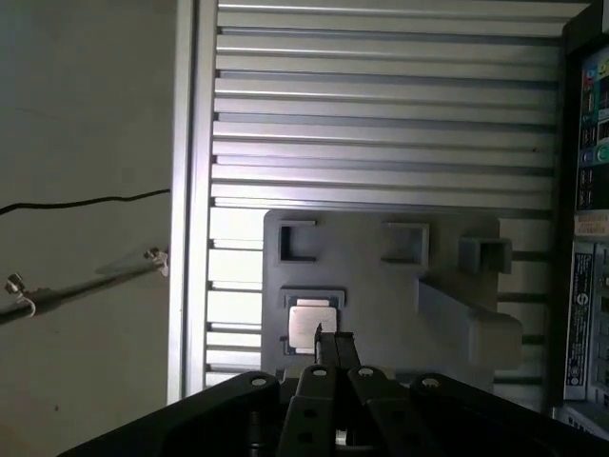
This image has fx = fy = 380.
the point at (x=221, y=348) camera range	14.1 in.
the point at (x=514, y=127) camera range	13.6 in.
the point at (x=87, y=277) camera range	47.1 in.
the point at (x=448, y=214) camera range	13.6 in.
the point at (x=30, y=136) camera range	46.9 in.
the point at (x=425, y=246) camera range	12.1 in.
